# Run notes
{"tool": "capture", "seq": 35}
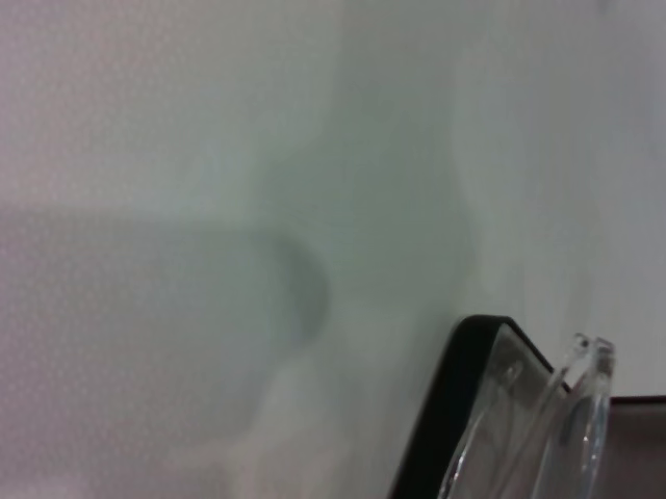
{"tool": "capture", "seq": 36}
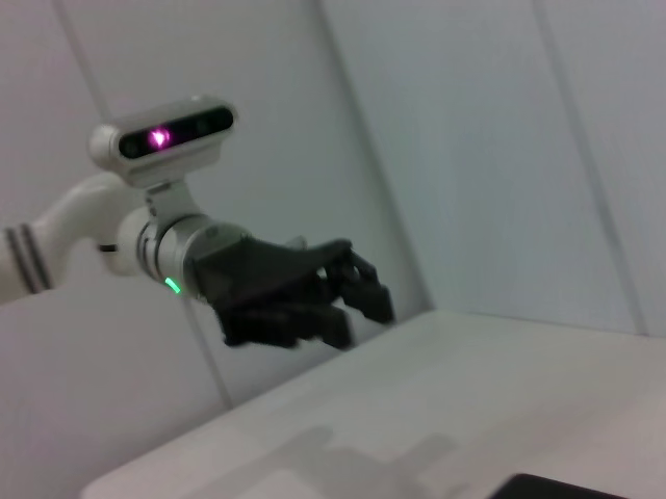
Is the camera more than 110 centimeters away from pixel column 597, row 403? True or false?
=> false
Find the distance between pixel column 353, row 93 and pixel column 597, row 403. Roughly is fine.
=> 60 centimeters
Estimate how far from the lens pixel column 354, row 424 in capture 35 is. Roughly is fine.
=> 16 centimeters
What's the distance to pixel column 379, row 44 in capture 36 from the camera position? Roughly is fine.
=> 88 centimeters
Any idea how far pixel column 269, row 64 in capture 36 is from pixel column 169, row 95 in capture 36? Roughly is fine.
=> 16 centimeters
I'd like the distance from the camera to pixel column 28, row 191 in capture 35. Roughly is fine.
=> 10 centimeters
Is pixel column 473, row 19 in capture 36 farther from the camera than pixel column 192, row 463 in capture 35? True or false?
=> true
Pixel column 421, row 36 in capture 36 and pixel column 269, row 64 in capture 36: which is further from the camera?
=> pixel column 269, row 64 in capture 36
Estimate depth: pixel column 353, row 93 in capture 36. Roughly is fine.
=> 97 centimeters
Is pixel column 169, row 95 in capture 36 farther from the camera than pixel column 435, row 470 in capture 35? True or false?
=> true
